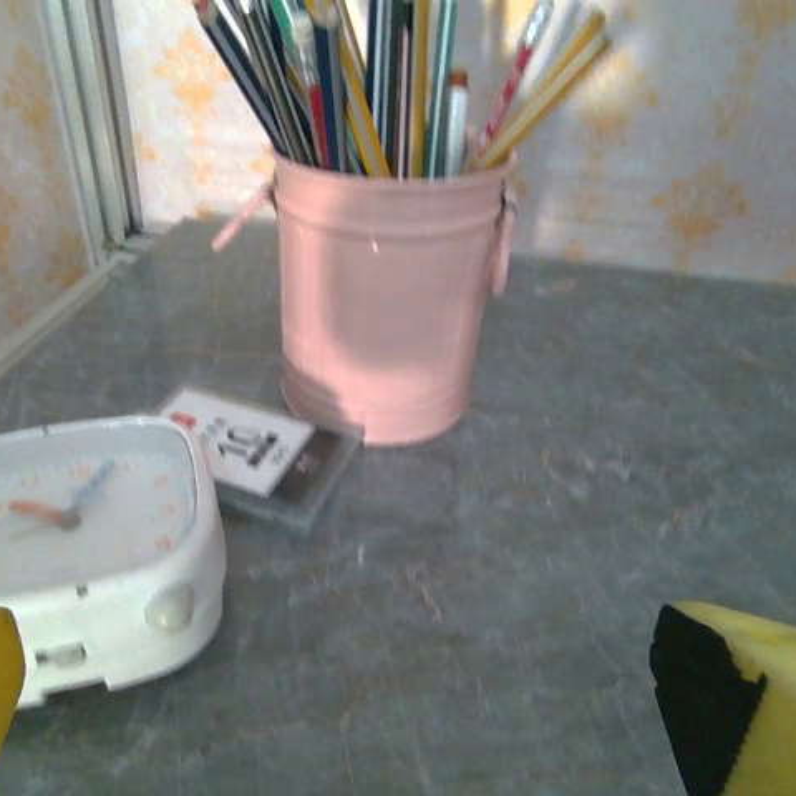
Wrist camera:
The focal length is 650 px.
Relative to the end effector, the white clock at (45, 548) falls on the left.
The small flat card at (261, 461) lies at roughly 10.3 in from the camera.
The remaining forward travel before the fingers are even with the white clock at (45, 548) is 3.2 in.
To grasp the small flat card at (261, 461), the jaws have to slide left.
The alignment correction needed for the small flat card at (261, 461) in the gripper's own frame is 1.0 in to the left and 2.5 in down.
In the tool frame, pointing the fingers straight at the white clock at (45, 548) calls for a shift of 3.2 in to the left and 2.0 in down.
